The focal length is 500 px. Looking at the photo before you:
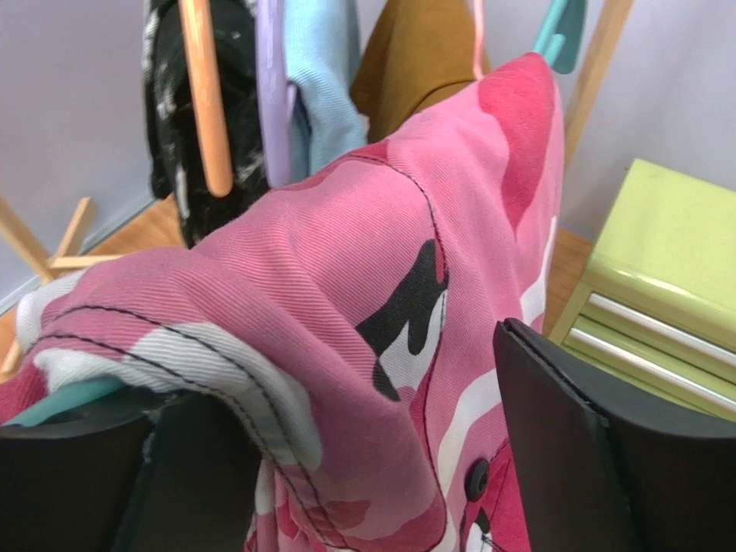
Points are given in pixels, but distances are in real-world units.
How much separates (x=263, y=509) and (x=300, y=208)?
7.2cm

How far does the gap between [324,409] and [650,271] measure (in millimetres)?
409

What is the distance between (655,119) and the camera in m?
0.535

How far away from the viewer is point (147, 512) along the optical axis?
6.4 cm

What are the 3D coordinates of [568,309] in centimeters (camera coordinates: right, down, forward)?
(20.4, 3.4, 49.2)

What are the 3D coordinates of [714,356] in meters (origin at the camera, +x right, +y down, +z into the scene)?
(0.320, 0.075, 0.438)

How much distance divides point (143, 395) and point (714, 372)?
539 mm

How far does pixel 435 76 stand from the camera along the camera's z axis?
1.089 feet

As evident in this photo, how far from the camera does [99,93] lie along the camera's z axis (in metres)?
0.663

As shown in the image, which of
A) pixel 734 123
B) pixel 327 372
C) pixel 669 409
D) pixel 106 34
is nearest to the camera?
pixel 669 409

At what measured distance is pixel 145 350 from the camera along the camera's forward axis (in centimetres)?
8.4

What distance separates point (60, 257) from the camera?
641mm

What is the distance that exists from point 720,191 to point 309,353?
1.676 ft

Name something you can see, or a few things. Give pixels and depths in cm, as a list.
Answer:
- trousers (366, 288): 12.2 cm
- brown garment (418, 51): 35.6 cm

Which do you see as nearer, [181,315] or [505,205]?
[181,315]

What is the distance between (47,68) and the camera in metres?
0.599

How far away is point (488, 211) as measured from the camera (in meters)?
0.163

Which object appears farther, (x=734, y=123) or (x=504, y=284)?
(x=734, y=123)
